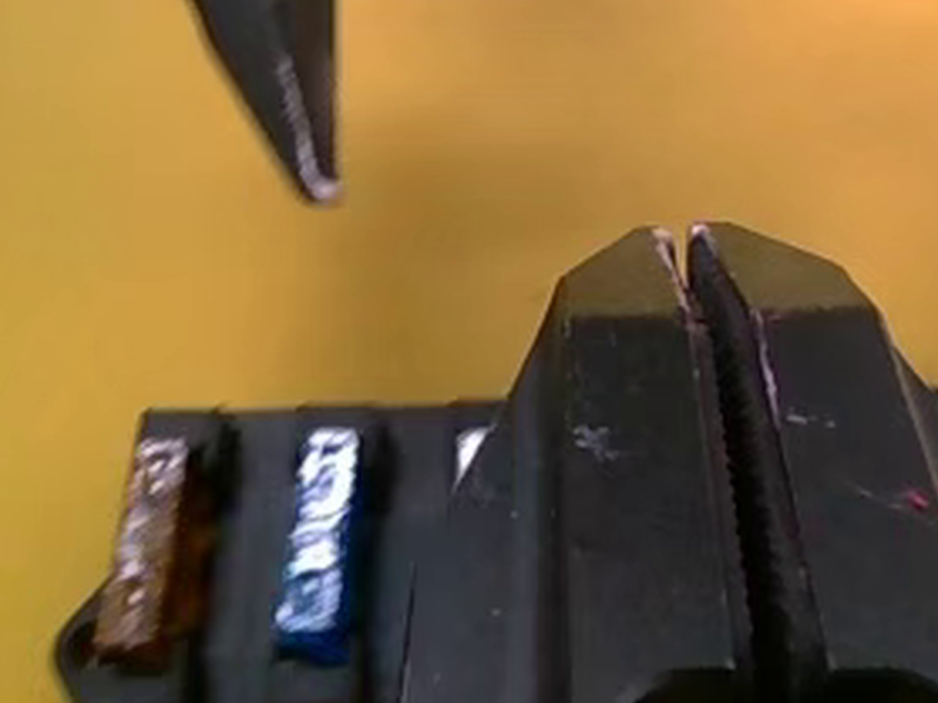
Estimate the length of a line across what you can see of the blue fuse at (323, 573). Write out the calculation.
Physical span ≈ 2.1 cm
Opposite edges: (310, 660), (346, 427)
Span in the image = √((346 − 310)² + (660 − 427)²) = 236 px
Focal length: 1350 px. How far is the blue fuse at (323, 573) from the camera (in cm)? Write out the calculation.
Depth = focal length × physical span / span in the image = 1350 × 2.1 / 236 = 12.0 cm
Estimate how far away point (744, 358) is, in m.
0.076
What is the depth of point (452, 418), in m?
0.133
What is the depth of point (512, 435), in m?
0.073
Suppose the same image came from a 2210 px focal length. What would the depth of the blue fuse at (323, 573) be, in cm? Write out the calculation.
Depth = focal length × physical span / span in the image = 2210 × 2.1 / 236 = 19.7 cm
